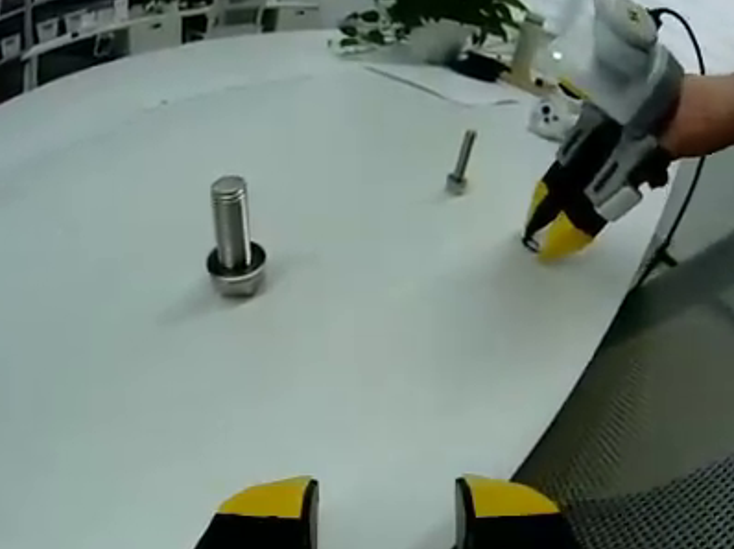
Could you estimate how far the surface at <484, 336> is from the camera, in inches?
~9 inches

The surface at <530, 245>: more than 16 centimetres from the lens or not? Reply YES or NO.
YES

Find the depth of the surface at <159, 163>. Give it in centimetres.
~34 centimetres

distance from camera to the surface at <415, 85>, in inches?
~26 inches

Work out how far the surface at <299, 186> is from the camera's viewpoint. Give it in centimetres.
~32 centimetres

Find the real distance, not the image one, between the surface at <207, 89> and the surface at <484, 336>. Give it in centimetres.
~55 centimetres

